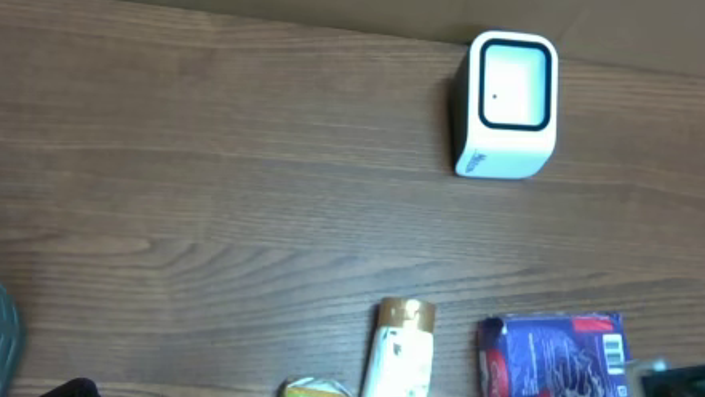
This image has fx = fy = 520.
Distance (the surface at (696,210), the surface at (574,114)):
17 cm
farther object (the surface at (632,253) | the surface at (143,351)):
The surface at (632,253)
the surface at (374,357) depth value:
43 cm
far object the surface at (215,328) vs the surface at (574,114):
The surface at (574,114)
